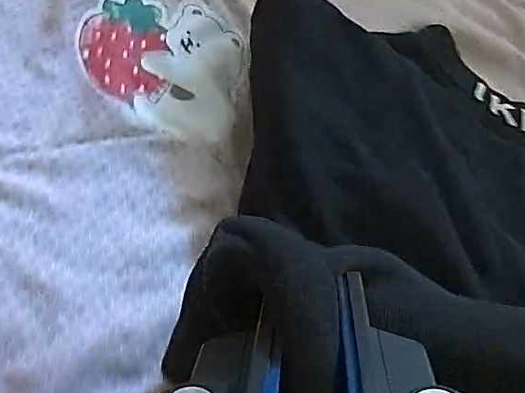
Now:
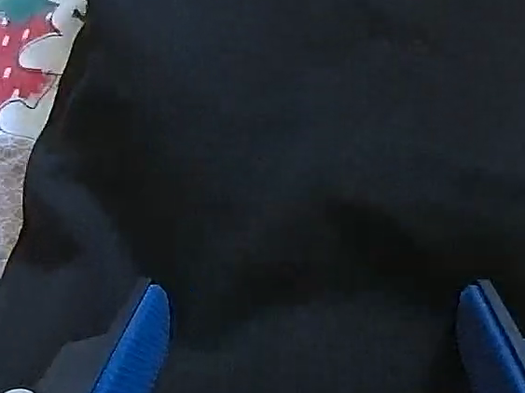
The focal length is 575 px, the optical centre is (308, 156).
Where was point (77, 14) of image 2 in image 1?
[182, 43]
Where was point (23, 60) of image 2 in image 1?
[144, 65]
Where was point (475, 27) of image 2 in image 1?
[434, 137]
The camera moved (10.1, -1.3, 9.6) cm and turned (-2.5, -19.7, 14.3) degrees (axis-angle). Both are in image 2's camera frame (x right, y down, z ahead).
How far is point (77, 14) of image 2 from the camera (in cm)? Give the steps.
Same point in image 1: (182, 43)
Lens distortion: too large to triangulate
Depth by eye ≈ 18.8 cm
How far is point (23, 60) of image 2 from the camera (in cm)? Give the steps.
Same point in image 1: (144, 65)
Lens distortion: too large to triangulate
Depth by eye ≈ 17.7 cm
